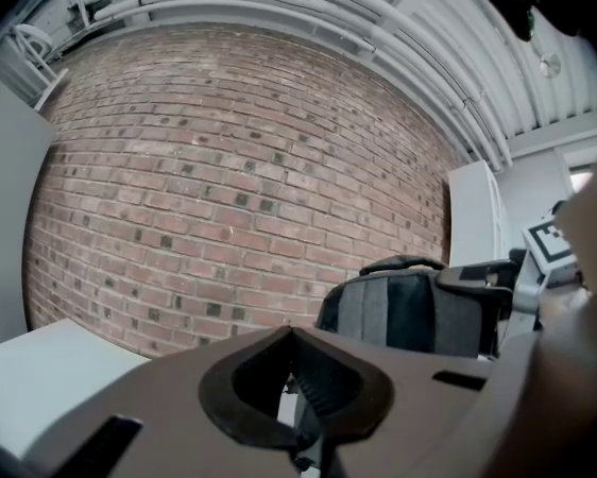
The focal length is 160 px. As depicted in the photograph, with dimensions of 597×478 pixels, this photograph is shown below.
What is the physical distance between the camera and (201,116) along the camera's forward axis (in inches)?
17.45

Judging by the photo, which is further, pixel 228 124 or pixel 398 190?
pixel 398 190

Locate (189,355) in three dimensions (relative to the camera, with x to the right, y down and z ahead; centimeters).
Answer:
(-5.0, 5.4, 5.4)

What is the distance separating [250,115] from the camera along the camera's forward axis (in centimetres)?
49.9

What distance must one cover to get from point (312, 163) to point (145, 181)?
578 millimetres

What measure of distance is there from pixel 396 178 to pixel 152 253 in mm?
1026

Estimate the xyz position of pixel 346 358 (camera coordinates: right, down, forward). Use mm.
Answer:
(23, 54, 61)

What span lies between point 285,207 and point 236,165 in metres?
0.212

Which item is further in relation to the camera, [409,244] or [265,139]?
[409,244]

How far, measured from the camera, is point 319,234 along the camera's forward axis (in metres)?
0.546

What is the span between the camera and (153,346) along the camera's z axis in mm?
341

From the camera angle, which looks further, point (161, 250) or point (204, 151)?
point (204, 151)

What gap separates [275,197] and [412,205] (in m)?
0.690

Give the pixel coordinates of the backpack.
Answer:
(416, 311)

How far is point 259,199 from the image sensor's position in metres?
0.491

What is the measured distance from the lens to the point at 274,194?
50.8 cm

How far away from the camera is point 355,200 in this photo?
60.5 centimetres

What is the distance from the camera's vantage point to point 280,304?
1.605ft
